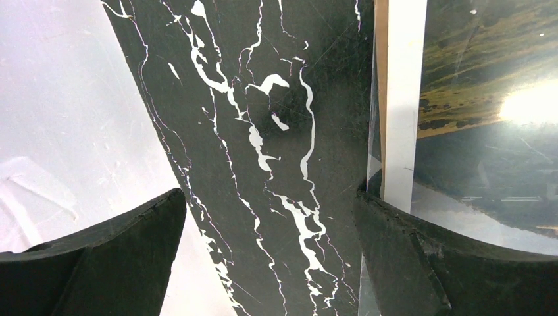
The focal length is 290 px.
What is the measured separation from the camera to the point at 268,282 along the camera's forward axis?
0.227m

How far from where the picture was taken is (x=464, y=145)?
0.374 ft

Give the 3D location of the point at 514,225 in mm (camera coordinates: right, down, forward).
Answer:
(103, 28, 120)

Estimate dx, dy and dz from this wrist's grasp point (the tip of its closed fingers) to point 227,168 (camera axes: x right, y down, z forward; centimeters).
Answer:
(-2.7, -1.3, 3.3)

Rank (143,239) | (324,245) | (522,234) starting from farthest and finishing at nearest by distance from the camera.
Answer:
1. (324,245)
2. (522,234)
3. (143,239)

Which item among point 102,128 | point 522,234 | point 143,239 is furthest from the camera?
point 102,128

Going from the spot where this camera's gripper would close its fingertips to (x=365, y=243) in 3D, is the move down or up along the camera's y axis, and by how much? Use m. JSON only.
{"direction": "down", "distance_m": 0.021}

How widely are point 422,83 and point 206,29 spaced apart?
4.01 inches

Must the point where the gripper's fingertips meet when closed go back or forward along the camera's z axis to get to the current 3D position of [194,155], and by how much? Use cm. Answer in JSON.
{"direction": "forward", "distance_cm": 4.1}

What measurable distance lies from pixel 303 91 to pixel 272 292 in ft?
0.566

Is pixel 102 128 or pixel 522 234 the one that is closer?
pixel 522 234

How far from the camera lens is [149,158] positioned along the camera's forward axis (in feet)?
0.710

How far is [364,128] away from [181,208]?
9.7 cm

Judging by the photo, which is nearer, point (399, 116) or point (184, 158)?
point (399, 116)

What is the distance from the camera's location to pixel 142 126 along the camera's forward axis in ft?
0.666

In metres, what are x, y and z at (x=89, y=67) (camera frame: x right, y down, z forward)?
(-0.129, -0.065, 0.196)

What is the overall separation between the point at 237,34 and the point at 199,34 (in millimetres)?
22

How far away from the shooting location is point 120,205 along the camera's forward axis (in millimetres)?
228

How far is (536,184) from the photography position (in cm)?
10.9

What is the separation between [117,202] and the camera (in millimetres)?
226

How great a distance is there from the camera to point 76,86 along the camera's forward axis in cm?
19.6

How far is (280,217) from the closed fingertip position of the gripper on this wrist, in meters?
0.040

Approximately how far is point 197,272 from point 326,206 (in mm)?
164

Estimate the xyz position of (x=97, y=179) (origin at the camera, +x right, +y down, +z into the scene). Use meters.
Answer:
(-0.132, 0.014, 0.212)

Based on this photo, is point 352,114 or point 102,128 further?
point 102,128

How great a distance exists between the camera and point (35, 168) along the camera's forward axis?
17.7cm

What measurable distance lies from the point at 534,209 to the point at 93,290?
0.159 meters
